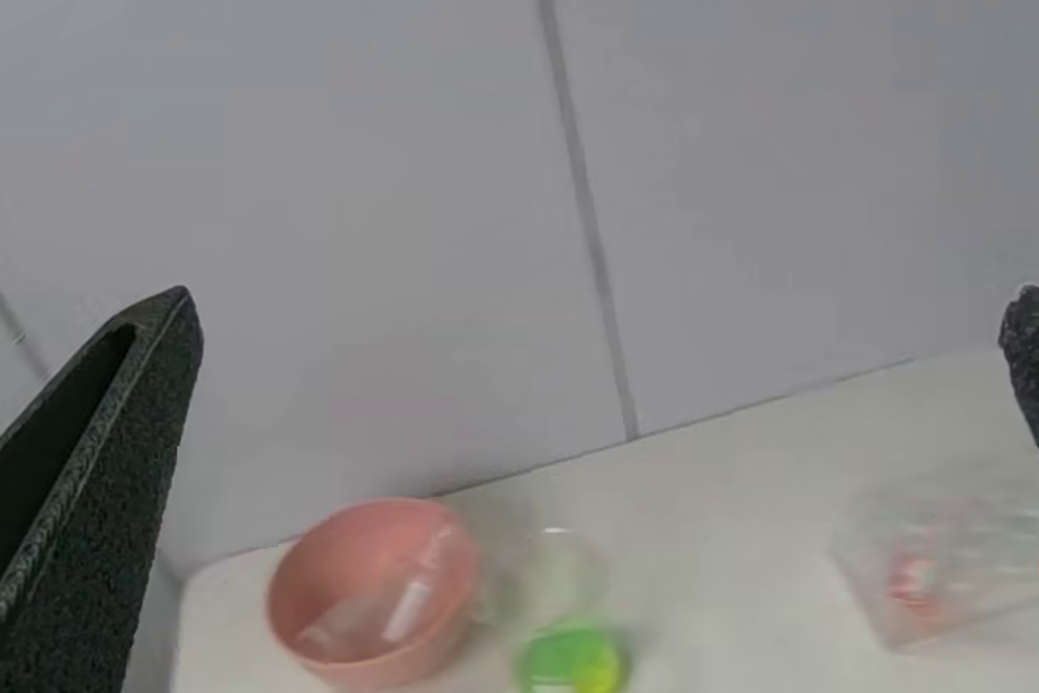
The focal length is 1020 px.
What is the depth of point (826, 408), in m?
0.84
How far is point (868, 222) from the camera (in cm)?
76.7
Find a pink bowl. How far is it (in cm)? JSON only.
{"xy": [351, 552], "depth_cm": 75.6}
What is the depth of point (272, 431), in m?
0.78
